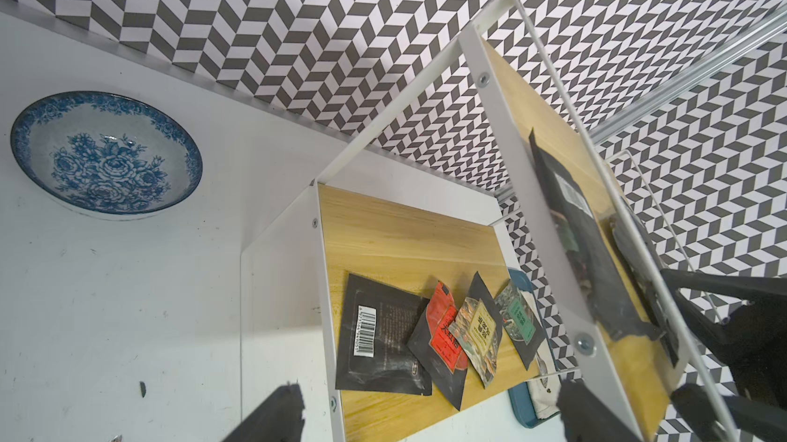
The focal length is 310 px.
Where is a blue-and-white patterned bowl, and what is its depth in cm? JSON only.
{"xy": [106, 153], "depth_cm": 29.9}
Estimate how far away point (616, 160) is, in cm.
78.2
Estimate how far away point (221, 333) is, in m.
0.323
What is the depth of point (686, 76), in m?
0.695
